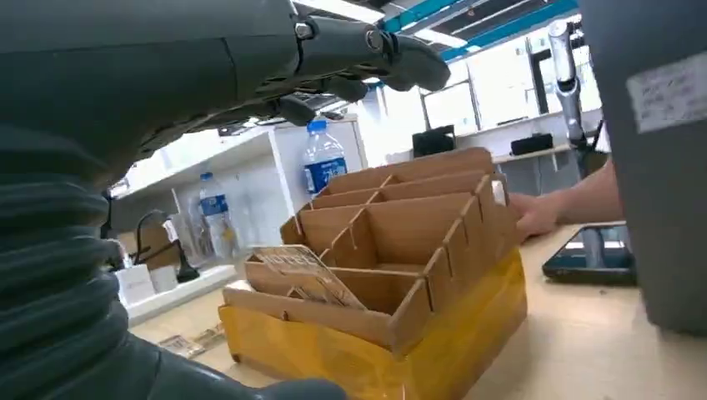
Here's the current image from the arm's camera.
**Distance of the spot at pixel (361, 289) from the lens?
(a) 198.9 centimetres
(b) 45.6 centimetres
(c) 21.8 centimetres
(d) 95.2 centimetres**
c

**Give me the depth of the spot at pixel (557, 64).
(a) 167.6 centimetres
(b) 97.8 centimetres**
a

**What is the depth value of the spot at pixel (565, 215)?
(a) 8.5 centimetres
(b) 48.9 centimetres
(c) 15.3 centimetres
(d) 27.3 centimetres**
b

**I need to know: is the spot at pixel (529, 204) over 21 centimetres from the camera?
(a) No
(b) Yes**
b

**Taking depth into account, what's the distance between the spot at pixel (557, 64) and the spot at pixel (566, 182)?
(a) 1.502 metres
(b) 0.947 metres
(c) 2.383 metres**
b

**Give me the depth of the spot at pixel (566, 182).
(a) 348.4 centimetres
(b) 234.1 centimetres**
b

